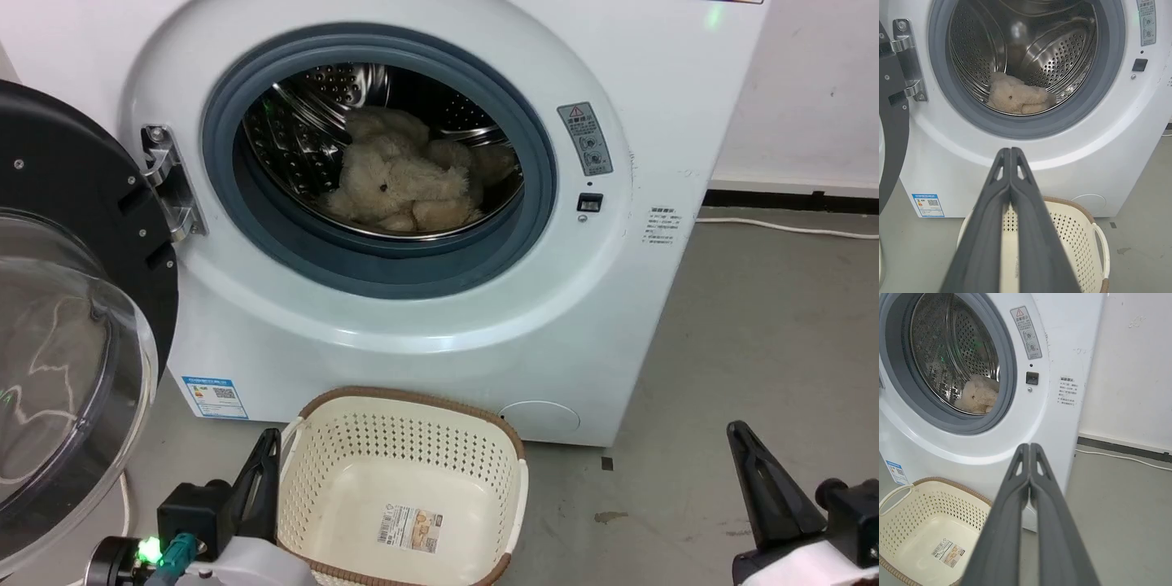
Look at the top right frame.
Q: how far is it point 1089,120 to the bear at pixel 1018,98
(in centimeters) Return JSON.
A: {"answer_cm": 21.1}
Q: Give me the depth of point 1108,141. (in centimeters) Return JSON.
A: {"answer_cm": 43.7}
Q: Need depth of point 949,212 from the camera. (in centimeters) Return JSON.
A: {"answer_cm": 57.5}
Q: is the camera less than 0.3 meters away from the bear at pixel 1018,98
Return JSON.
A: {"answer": false}
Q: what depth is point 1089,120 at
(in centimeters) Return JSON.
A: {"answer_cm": 42.5}
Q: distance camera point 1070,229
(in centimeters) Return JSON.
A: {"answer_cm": 54.1}
